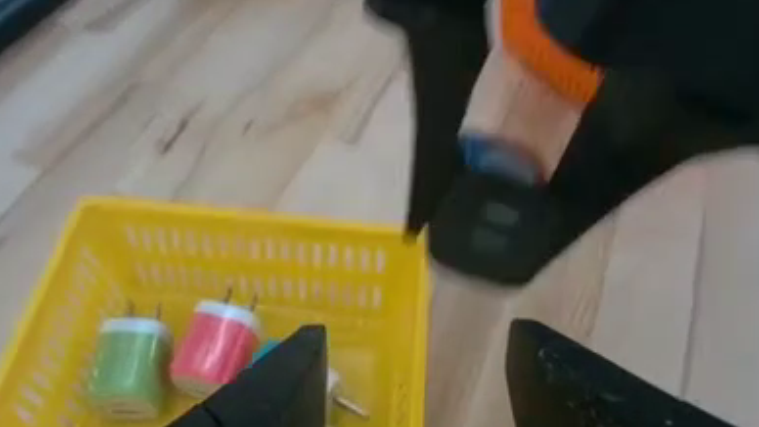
- What's the remaining forward stroke to the yellow tray at (71, 324)? [millimetres]
- 134 millimetres ahead.
- For the next grasp on the yellow tray at (71, 324), shift left or shift right?
- The yellow tray at (71, 324)? left.
